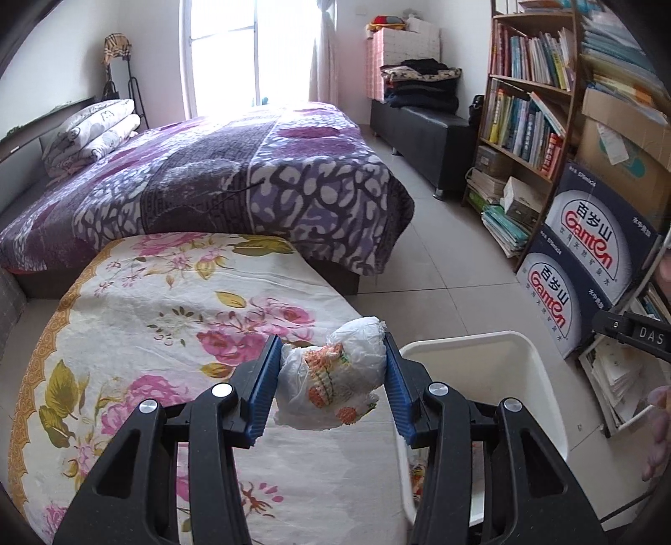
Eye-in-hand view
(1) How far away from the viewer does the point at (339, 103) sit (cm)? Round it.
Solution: 196 cm or so.
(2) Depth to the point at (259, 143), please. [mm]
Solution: The point at (259, 143) sits about 591 mm away.
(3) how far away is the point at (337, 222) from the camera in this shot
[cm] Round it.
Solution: Around 47 cm.
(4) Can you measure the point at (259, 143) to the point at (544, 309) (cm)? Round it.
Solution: Around 97 cm, point to point.
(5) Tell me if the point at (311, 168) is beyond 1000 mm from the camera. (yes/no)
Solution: No.
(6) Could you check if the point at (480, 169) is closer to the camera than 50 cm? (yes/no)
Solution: No.
